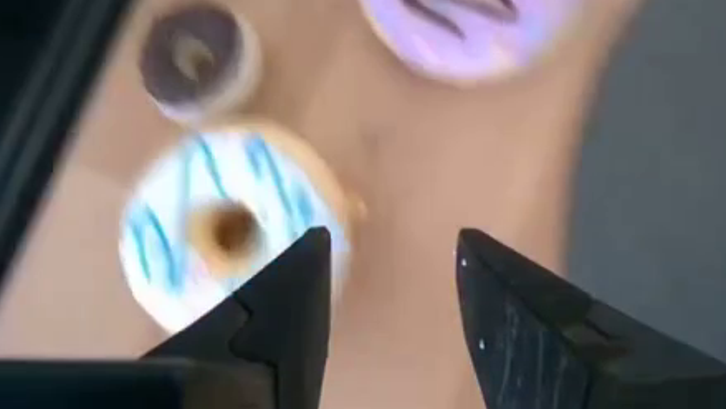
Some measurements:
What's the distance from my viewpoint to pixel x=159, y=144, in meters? 0.215 meters
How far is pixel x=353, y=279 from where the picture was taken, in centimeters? 20.0 centimeters
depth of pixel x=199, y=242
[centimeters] 18.7 centimeters
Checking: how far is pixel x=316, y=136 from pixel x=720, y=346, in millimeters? 158 millimeters
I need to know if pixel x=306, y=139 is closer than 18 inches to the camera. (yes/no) yes
